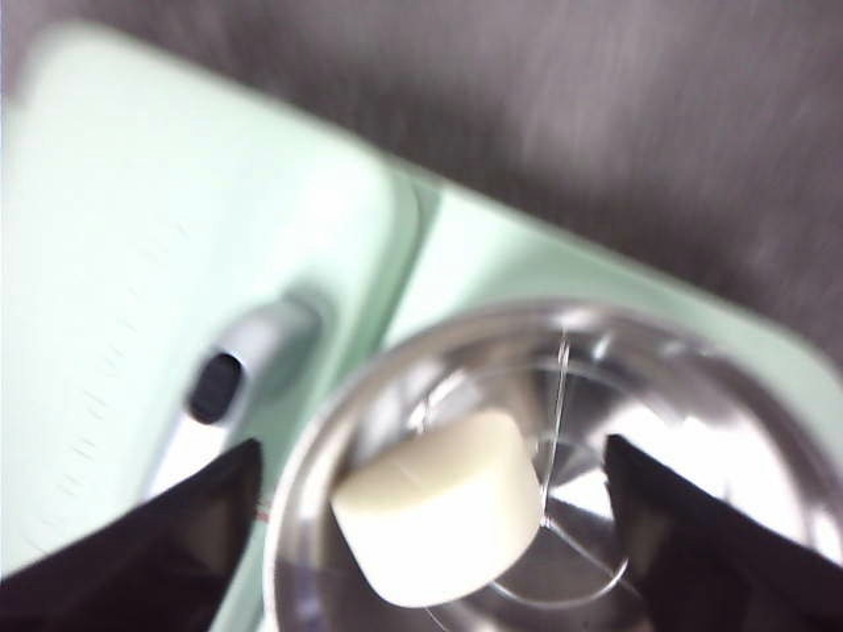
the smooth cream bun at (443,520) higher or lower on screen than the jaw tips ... Lower.
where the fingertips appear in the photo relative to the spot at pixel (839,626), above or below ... Above.
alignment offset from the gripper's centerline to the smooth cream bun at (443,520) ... 0.2cm to the right and 3.6cm down.
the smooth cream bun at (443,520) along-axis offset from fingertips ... 2.4cm.
